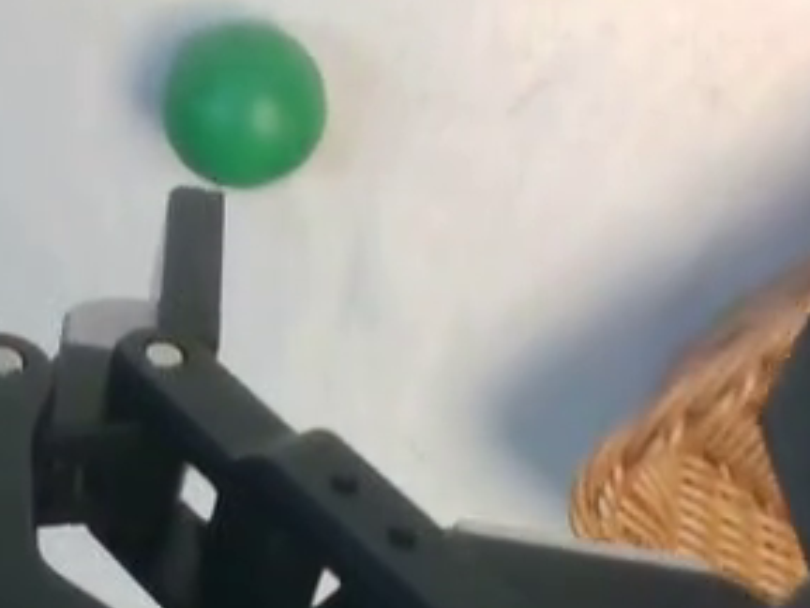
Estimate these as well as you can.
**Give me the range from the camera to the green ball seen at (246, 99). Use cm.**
Estimated at 44.6 centimetres.

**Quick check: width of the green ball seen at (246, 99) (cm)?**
I'd estimate 4.4 centimetres.

